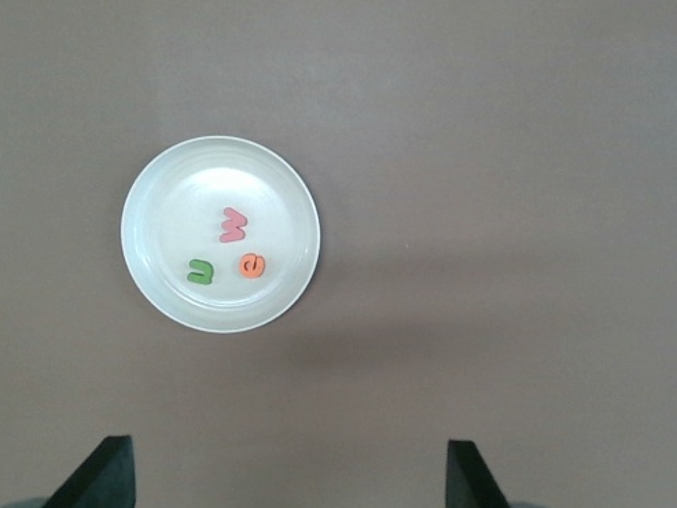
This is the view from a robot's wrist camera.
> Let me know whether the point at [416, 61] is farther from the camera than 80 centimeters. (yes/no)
no
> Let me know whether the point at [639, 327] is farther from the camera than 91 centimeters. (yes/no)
no
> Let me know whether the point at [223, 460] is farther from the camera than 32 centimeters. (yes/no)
yes
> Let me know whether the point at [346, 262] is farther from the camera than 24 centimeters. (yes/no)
yes
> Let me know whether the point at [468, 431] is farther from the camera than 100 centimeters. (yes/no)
no
